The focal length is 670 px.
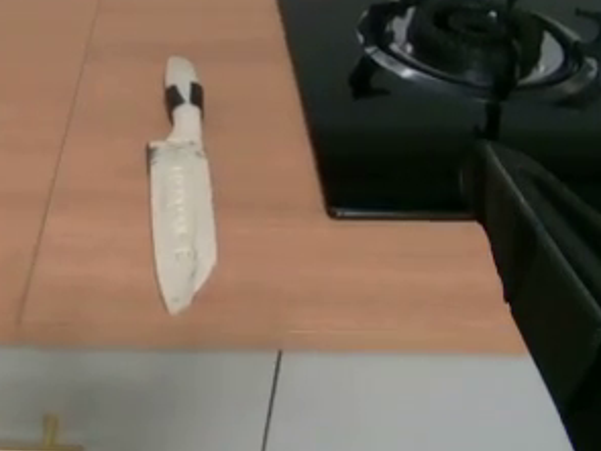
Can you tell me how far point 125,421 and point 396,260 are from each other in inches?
8.31

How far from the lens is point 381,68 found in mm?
607

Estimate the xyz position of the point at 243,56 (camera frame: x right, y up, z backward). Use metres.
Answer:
(-0.053, 0.156, -0.610)

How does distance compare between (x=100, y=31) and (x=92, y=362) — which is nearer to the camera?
(x=92, y=362)

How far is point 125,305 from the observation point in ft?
1.25

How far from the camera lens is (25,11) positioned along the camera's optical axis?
635mm

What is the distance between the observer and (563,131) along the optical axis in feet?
1.87

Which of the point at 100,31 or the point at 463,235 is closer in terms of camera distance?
the point at 463,235

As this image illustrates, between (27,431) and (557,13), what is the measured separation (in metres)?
0.64

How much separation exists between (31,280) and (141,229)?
79mm

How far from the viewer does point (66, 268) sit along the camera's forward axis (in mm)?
392

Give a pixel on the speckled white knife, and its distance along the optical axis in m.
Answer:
(182, 207), 0.430 m

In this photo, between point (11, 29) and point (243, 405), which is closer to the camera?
point (243, 405)

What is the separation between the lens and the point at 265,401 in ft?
1.47

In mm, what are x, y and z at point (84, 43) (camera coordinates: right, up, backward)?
(-204, 172, -599)

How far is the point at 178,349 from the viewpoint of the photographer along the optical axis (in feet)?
1.23

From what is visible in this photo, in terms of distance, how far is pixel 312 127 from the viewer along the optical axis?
52.8 centimetres

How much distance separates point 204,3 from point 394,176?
1.056 feet
